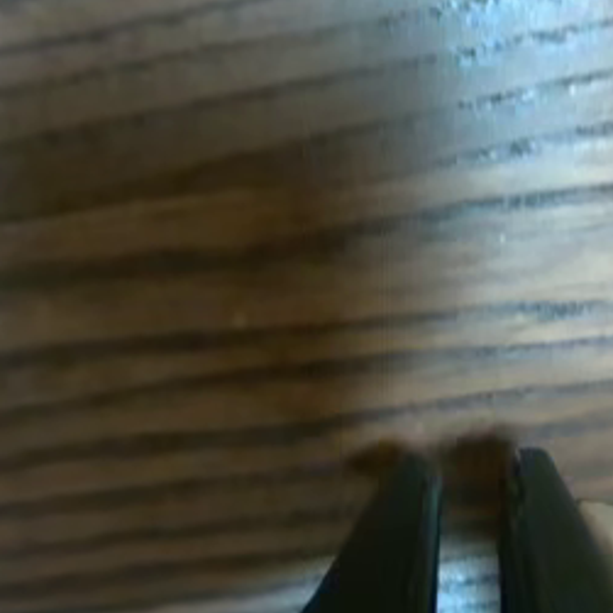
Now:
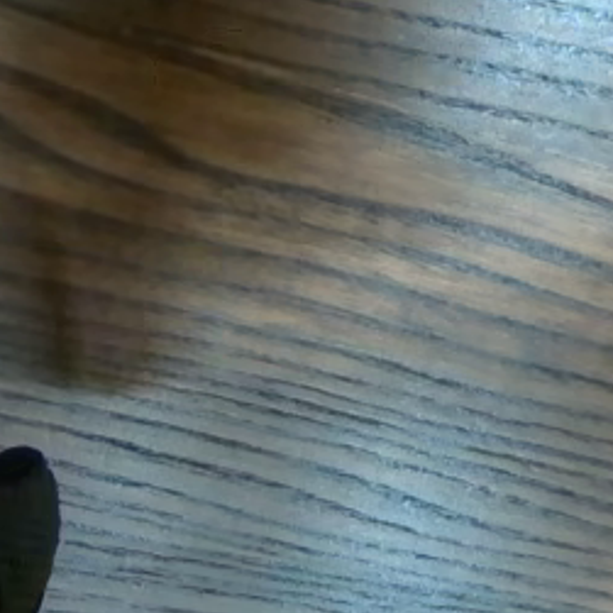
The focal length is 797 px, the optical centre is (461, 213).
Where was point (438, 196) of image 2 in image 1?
out of view
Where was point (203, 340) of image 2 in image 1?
out of view
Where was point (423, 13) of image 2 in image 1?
out of view
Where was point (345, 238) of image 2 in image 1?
out of view
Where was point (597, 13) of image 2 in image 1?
out of view
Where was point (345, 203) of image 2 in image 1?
out of view
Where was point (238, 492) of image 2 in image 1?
out of view
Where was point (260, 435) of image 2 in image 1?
out of view
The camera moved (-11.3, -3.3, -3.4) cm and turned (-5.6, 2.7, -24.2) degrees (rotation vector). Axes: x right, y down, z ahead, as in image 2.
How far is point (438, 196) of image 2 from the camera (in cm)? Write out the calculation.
Match in image 1: out of view, so can't triangulate
Depth ~ 11.0 cm
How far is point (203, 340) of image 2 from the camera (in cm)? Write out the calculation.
Match in image 1: out of view, so can't triangulate
Depth ~ 11.1 cm
